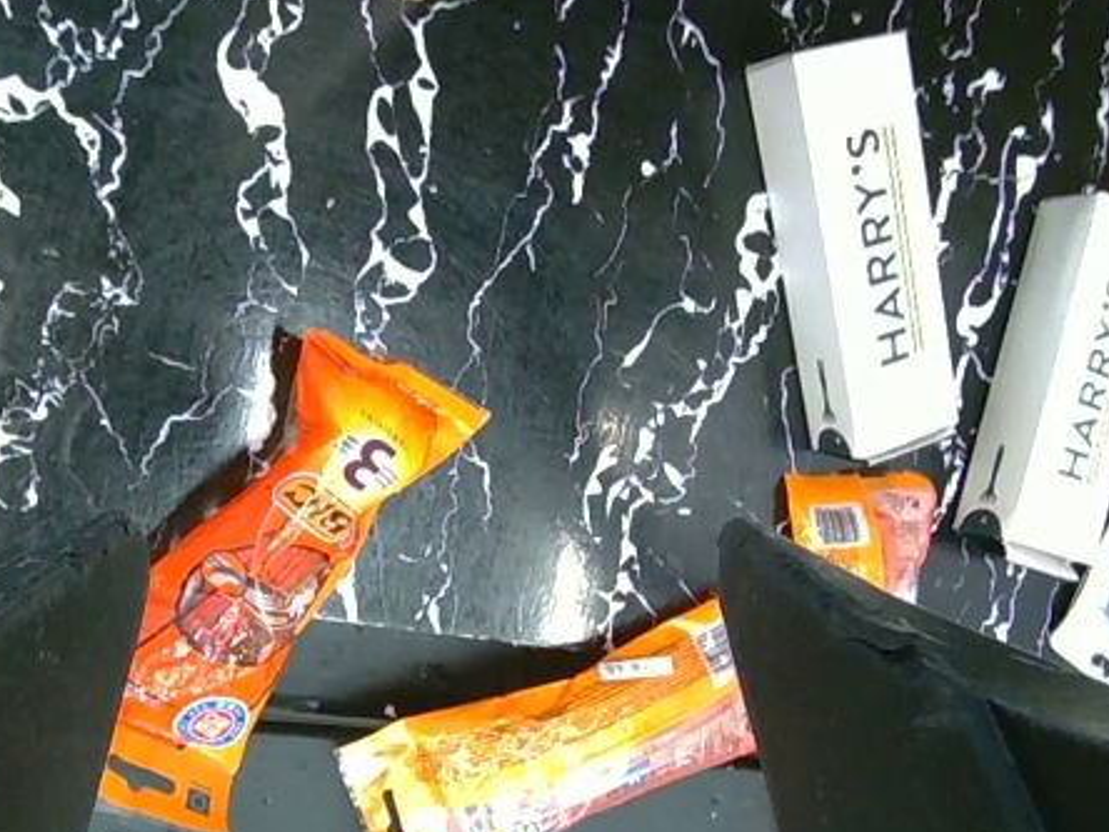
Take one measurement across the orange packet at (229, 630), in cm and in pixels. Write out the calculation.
Actual size ~ 18.0 cm
Endpoints: (122, 810), (392, 360)
Apparent size = sqrt((392 - 122)**2 + (810 - 360)**2) = 525 px
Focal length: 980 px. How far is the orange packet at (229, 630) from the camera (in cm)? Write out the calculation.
Depth = focal length * actual size / apparent size = 980 * 18.0 / 525 = 33.6 cm
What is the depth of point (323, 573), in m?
0.329
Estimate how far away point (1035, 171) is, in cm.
46.5
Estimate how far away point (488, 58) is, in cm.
36.2
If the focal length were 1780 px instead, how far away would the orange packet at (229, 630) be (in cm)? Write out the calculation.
Depth = focal length * actual size / apparent size = 1780 * 18.0 / 525 = 61.0 cm
